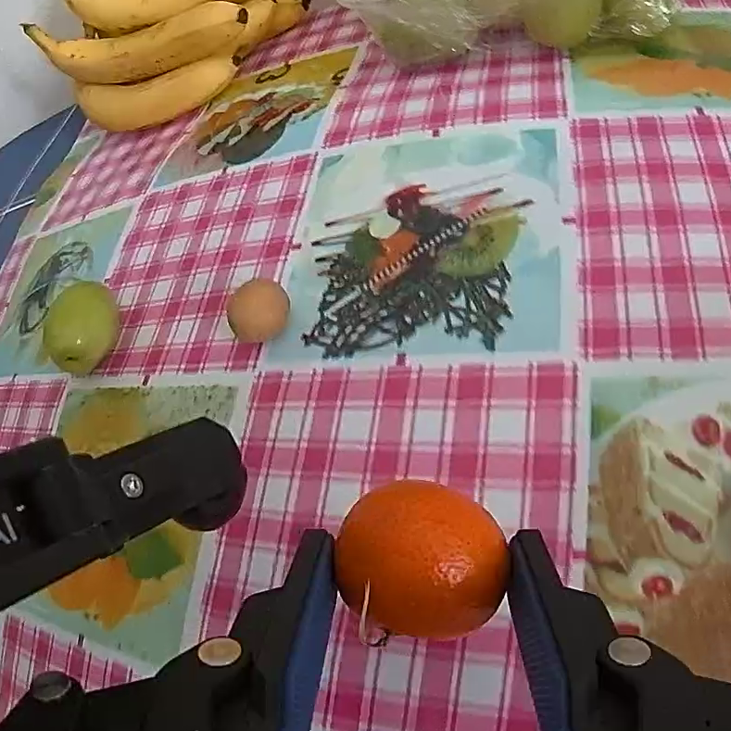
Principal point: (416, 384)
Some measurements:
Could you estimate the x, y, z coordinates of the firm tangerine relative to the camera? I'd like them in metres, and the axes are x right, y up, z backward.
[0.001, -0.030, -0.103]
